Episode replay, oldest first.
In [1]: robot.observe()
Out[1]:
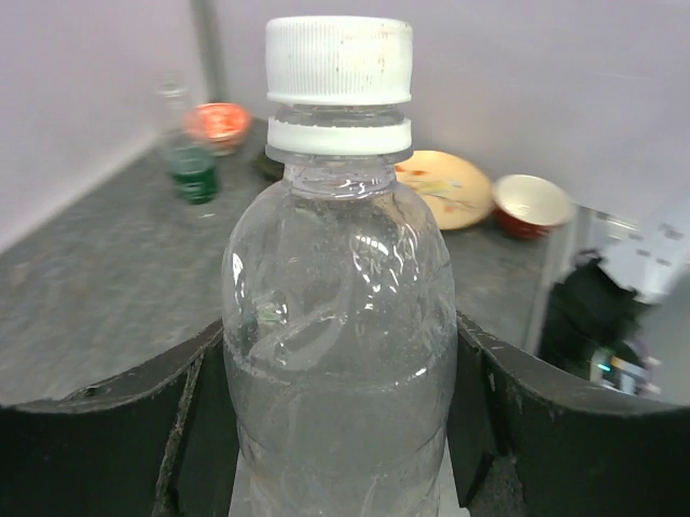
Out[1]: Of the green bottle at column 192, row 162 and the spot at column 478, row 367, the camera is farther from the green bottle at column 192, row 162.
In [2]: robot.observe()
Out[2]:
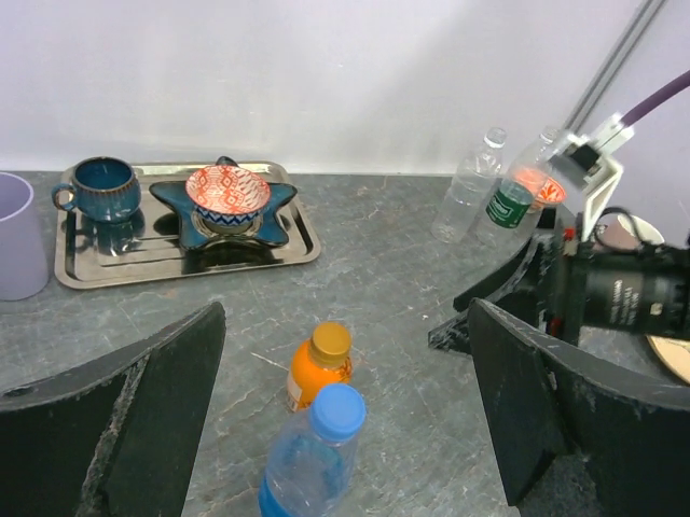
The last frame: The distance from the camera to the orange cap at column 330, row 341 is 40.5 cm.
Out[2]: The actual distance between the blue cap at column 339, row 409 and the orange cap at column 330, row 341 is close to 15.7 cm.
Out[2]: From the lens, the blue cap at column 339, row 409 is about 24.9 cm away.
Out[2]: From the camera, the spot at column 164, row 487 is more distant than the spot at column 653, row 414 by 4.0 cm.
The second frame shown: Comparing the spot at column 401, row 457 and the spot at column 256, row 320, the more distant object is the spot at column 256, row 320.
